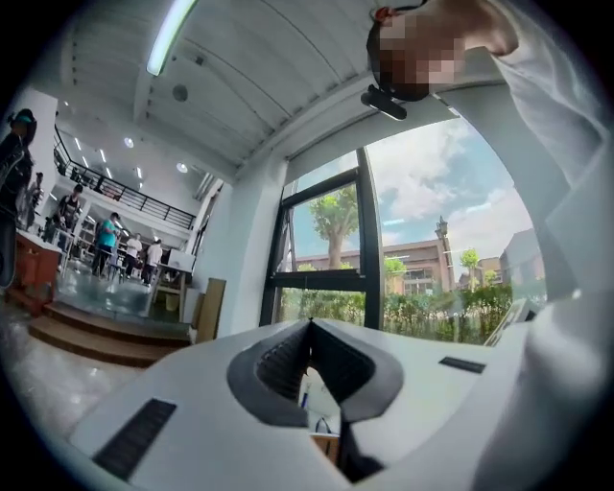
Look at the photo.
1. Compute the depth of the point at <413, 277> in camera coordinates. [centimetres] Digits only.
65.4
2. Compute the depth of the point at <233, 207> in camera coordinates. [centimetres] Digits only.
182.8
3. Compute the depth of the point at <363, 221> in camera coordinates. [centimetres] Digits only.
84.3
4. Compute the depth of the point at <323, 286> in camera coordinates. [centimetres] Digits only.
91.9
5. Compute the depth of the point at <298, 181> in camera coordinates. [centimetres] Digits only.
150.5
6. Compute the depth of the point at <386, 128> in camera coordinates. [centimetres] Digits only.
85.9
